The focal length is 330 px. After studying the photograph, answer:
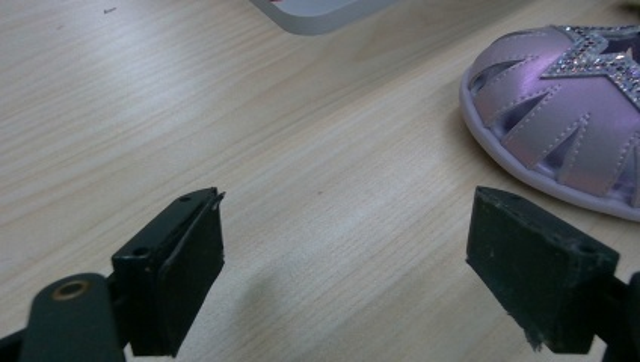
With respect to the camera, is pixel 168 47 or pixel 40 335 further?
pixel 168 47

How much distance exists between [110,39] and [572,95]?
24.1cm

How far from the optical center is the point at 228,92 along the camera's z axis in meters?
0.170

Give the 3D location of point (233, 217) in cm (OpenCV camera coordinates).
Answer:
(-3.4, 1.4, 12.9)

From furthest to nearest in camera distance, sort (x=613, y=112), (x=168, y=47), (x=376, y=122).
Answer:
1. (x=168, y=47)
2. (x=376, y=122)
3. (x=613, y=112)

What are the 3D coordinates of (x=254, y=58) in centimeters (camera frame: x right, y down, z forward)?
(-3.7, -7.0, 18.5)

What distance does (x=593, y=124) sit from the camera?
116 mm

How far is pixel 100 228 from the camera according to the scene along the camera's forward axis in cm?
12.7

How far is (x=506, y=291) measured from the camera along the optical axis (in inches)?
3.06

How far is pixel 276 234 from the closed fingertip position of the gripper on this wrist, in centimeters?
3.1

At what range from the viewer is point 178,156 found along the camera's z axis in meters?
0.147

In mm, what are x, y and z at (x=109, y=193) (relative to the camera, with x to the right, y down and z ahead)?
(-88, 5, 136)

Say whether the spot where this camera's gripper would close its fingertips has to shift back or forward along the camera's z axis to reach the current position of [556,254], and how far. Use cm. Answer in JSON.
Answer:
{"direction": "back", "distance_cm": 5.0}

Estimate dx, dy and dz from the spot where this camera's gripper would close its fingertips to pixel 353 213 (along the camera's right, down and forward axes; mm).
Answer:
(4, 5, 15)

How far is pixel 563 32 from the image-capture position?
13.0 centimetres

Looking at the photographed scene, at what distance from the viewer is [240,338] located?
104 millimetres

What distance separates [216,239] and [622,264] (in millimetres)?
134

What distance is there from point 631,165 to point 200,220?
0.143 meters

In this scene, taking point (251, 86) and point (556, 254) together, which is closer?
point (556, 254)

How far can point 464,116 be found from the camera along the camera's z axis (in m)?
0.147

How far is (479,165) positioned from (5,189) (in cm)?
20.3

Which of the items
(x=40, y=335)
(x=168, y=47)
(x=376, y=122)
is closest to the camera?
(x=40, y=335)

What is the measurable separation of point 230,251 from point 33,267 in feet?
0.236

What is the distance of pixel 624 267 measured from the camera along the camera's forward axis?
0.363 feet

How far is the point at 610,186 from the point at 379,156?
0.084 meters

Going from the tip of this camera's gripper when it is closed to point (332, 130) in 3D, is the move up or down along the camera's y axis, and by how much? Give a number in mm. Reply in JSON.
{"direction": "up", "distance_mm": 31}

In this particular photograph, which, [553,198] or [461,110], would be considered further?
[461,110]
